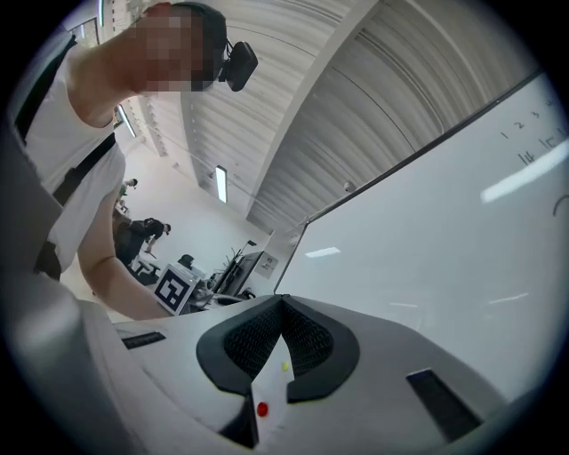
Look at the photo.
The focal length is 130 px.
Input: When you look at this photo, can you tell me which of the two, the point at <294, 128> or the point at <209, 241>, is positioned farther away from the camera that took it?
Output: The point at <209, 241>
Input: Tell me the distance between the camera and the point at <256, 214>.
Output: About 3.72 metres
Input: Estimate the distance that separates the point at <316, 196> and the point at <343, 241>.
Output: About 1.97 metres
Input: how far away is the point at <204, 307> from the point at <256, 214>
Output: About 3.62 metres
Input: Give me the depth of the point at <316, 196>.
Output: About 2.15 metres
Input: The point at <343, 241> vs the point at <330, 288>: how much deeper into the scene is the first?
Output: About 0.05 metres
